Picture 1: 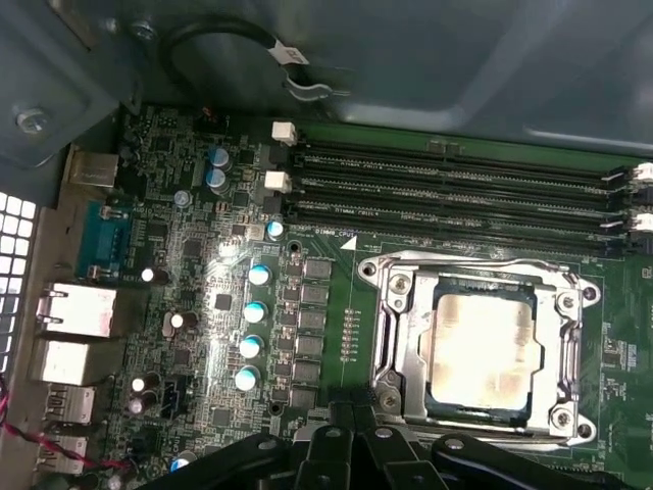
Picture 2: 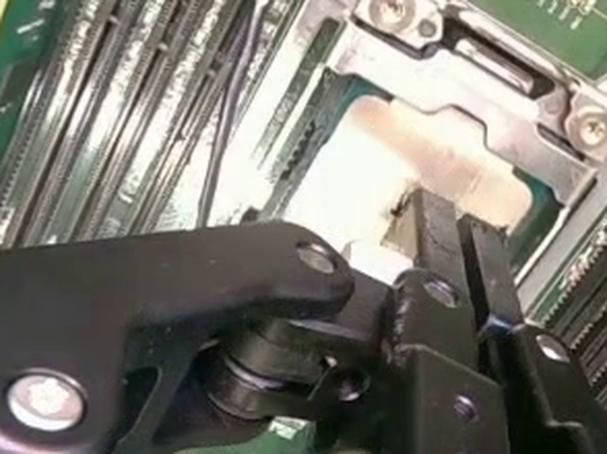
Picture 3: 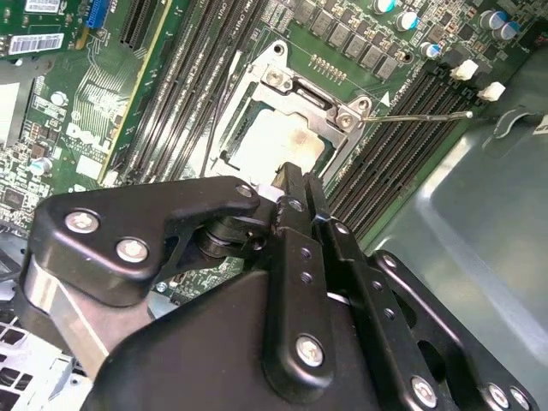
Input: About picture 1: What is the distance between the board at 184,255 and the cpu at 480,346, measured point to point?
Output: 12.8 cm
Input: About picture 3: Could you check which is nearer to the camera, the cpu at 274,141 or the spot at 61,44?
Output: The spot at 61,44
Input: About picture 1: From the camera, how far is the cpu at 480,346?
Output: 16.1 cm
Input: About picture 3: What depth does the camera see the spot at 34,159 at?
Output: 20.6 cm
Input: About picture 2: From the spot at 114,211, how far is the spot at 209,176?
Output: 2.3 cm
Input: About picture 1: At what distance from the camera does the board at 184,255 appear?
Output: 17.2 cm
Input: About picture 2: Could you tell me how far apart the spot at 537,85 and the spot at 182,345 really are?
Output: 10.2 cm
